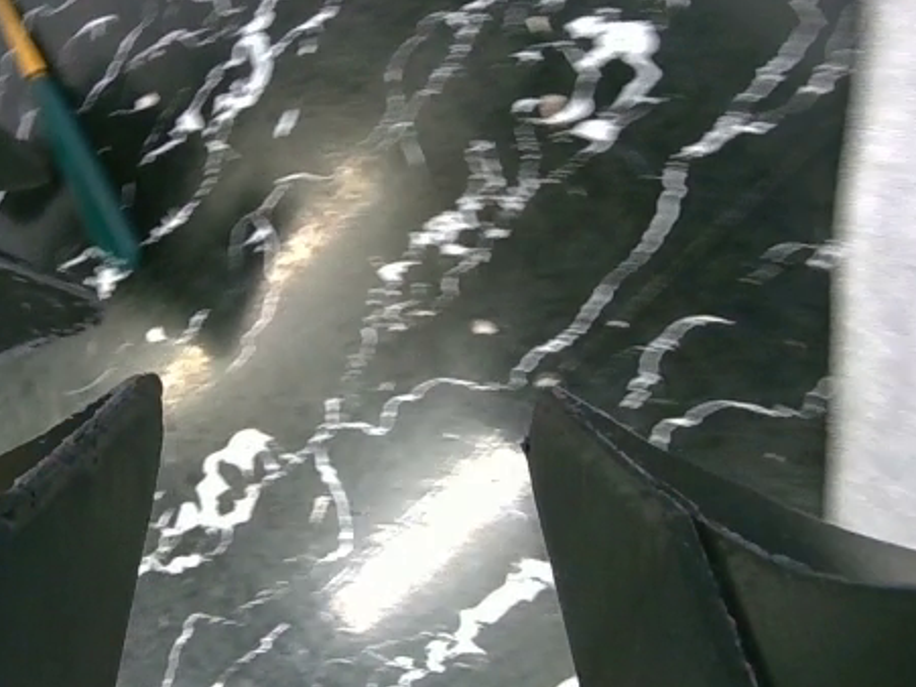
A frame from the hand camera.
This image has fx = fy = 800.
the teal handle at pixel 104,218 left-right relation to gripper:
left
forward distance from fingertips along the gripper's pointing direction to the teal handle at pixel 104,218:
13.8cm
